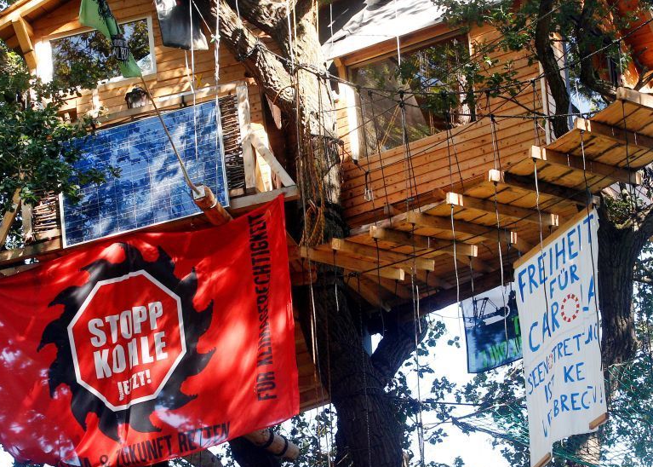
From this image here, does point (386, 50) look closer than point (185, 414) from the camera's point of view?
No

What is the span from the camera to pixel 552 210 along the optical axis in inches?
527

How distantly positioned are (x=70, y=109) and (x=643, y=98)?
7897 mm

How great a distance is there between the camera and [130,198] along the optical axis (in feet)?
49.4

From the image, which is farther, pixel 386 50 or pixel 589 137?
pixel 386 50

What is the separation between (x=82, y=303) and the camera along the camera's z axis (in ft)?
47.8

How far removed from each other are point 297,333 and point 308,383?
93 cm

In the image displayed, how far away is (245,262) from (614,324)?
13.8 ft

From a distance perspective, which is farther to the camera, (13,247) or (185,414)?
(13,247)

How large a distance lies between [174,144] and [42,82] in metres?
2.56

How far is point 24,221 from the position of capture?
15.2 metres

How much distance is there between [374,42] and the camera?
16078 mm

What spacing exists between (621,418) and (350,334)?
3.14 metres

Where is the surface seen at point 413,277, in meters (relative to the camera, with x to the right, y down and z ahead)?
(0.89, 0.45, 13.29)

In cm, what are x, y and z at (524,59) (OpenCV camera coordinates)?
(227, -199, 1480)

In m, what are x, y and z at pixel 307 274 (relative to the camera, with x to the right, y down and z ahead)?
(-0.22, 0.48, 15.12)

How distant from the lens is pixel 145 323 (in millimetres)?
14191

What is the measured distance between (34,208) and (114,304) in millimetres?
1784

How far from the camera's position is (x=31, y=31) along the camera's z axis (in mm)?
17001

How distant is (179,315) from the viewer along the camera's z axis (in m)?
14.0

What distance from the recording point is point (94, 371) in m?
14.1
